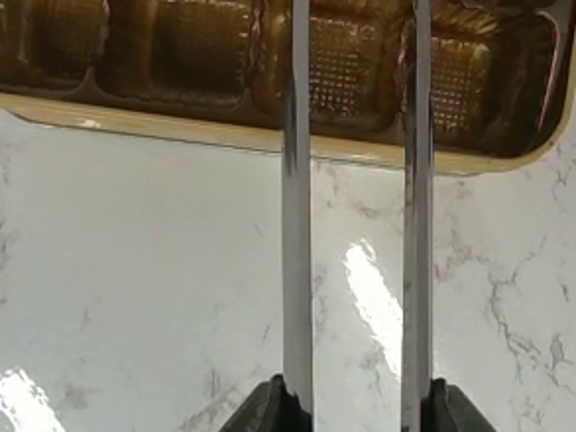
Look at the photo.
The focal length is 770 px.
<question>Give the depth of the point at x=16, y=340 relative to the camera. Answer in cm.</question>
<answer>27.2 cm</answer>
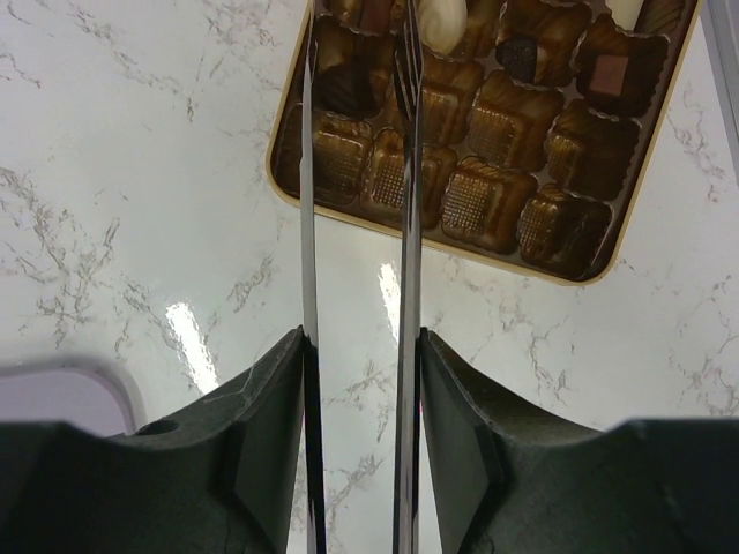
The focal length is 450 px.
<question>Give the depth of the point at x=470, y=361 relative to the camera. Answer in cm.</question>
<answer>28.7 cm</answer>
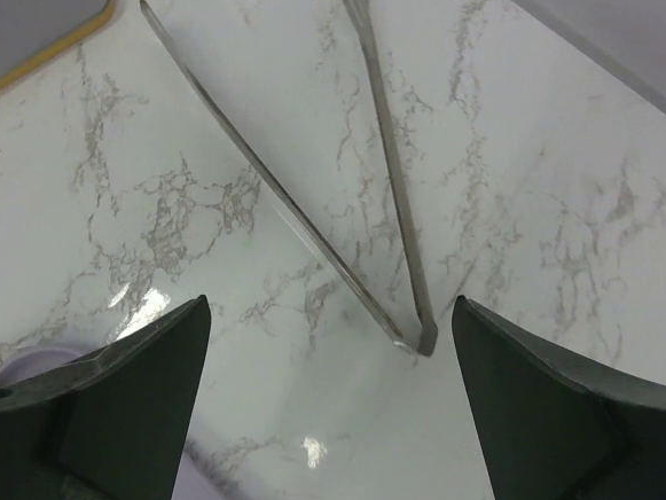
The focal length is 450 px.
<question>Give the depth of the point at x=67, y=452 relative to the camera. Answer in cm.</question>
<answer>7.2 cm</answer>
